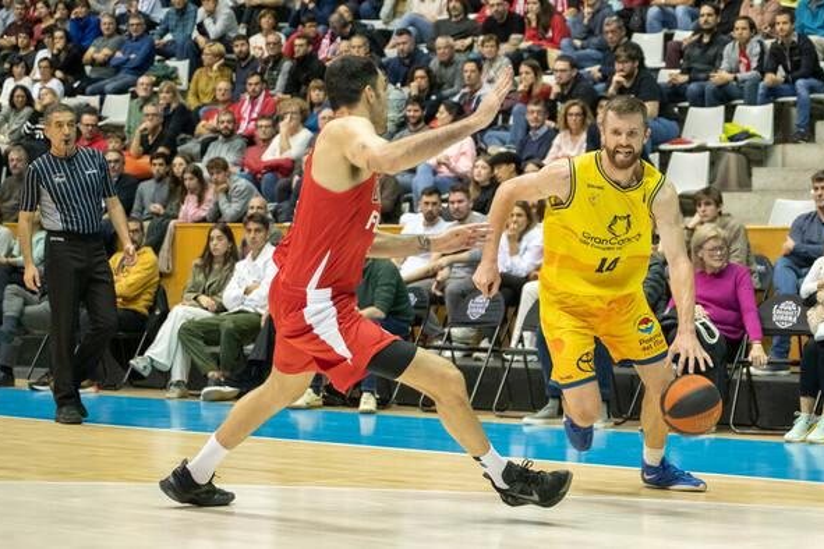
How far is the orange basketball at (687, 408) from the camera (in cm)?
518.8
